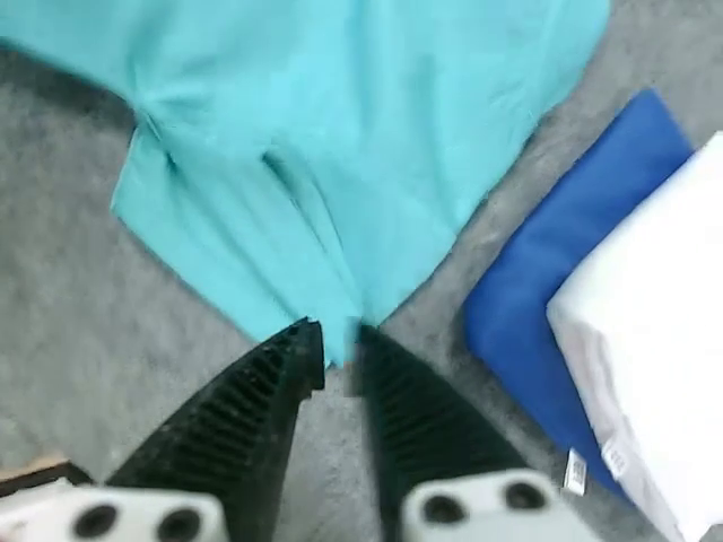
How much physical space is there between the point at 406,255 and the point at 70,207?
0.138 metres

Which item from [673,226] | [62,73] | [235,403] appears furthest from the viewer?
[673,226]

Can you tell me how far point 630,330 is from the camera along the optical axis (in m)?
0.209

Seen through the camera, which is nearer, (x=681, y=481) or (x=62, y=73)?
(x=62, y=73)

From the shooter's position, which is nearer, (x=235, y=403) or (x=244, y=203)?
(x=235, y=403)

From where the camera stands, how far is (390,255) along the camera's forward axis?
231 mm

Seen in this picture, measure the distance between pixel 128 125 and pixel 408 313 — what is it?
0.462 ft

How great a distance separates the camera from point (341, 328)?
9.05 inches

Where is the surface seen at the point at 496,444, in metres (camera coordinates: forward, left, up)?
(0.090, -0.025, -0.031)

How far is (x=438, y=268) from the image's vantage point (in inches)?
9.34

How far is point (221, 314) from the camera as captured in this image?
217 mm

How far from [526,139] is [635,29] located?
0.076 m

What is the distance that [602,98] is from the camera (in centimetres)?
24.5

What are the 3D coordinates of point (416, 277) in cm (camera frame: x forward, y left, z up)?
(23.4, -2.8, -0.6)

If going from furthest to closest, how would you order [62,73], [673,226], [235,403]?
[673,226] > [62,73] > [235,403]

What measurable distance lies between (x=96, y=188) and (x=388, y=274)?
0.124 m

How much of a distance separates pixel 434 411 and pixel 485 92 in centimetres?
17.3

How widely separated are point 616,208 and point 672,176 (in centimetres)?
3.3

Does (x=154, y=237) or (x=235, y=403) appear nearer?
(x=235, y=403)

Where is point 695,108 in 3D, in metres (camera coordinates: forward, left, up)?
(0.259, -0.172, 0.079)

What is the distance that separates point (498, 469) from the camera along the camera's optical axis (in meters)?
0.084

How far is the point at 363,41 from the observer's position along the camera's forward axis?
0.703 feet

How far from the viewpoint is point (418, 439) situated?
0.300 ft
